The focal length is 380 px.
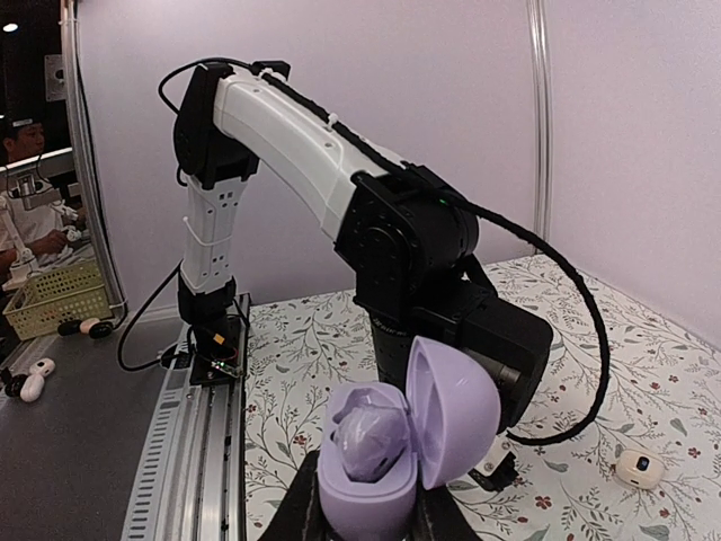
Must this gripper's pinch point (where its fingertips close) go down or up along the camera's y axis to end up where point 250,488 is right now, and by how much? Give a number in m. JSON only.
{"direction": "down", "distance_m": 0.175}

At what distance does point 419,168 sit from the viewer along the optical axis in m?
0.249

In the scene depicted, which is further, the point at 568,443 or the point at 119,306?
the point at 119,306

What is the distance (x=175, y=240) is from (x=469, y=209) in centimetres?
66.3

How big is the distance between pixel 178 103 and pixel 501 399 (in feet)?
2.378

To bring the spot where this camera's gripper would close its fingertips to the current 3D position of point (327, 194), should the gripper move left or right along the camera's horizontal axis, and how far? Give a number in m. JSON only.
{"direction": "left", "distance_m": 0.023}

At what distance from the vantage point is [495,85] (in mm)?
774

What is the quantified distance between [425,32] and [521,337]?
0.732m

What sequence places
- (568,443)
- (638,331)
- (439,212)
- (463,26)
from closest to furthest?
(439,212) → (568,443) → (638,331) → (463,26)

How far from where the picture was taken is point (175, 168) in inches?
26.62

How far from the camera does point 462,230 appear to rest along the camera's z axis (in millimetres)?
234

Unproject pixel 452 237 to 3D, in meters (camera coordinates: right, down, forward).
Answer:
(0.054, -0.018, 0.225)

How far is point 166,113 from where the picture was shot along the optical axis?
25.00 inches

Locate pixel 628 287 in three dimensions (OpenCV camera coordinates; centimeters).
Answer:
(53.8, 4.0, 64.8)

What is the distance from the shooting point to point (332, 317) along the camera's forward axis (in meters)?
0.682

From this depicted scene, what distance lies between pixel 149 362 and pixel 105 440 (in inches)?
7.53

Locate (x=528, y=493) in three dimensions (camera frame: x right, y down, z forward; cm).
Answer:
(16.1, 21.7, 30.3)

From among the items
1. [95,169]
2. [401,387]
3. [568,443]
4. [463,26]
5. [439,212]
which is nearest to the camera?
[439,212]

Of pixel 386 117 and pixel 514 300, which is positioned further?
pixel 386 117

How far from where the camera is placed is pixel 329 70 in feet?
2.252

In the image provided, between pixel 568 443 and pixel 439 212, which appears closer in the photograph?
pixel 439 212

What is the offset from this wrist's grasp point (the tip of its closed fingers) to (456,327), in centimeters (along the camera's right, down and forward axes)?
(5.3, -1.9, 12.0)

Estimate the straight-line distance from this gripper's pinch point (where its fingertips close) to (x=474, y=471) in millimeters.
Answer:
228

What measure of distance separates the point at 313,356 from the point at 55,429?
0.421m

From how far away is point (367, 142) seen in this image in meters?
0.257

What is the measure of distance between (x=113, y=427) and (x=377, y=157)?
1.596ft

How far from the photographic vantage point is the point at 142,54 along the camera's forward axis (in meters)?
0.580
